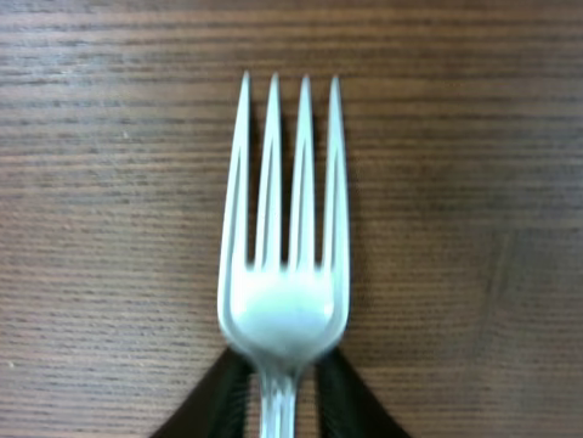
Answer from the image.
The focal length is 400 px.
the spot at (341, 392) depth estimate (centimetres)	6.7
the spot at (244, 68) z-depth (centimetres)	8.3
straight-line distance the spot at (453, 324) to the spot at (398, 208) (centimetres)	3.4
straight-line distance the spot at (102, 366) to the spot at (244, 68) (centimetres)	8.2
the spot at (350, 237) distance from lens (centimetres)	9.2
